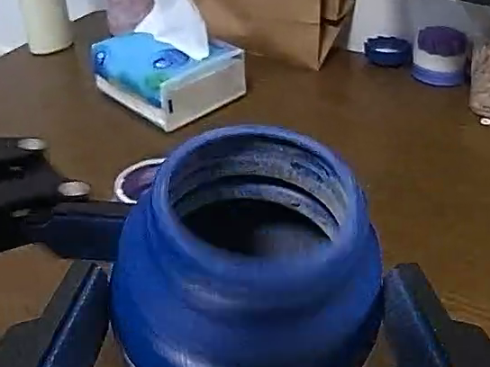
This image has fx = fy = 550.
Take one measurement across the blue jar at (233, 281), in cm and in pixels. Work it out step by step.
True size: about 5.5 cm
Endpoints: (115, 262), (381, 305)
Size in pixels = sqrt((381 - 115)^2 + (305 - 262)^2) = 269 px
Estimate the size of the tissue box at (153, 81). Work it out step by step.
True size: about 15.9 cm
Endpoints: (95, 77), (246, 89)
Size in pixels = sqrt((246 - 95)^2 + (89 - 77)^2) = 151 px
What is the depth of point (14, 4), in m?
1.04
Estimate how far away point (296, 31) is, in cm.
59.9
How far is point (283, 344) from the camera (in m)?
0.10
